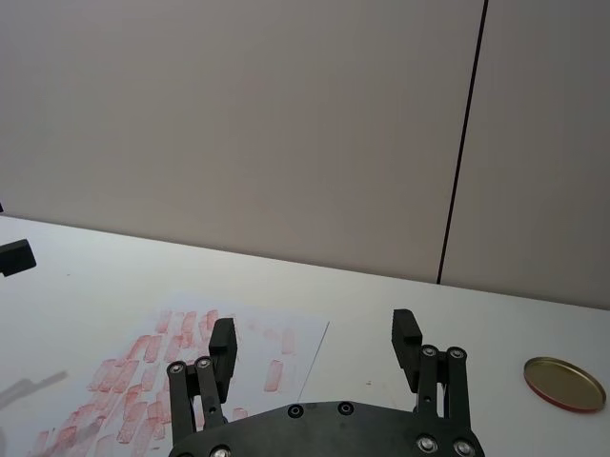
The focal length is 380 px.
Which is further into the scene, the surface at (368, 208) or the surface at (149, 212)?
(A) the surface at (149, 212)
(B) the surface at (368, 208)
A
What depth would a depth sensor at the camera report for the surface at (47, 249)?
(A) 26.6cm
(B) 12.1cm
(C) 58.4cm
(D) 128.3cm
C
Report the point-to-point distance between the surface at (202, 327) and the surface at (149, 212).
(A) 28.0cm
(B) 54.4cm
A
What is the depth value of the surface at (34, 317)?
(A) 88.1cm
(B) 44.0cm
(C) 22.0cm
B
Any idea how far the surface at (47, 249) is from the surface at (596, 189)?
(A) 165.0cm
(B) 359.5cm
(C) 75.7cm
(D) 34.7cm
C
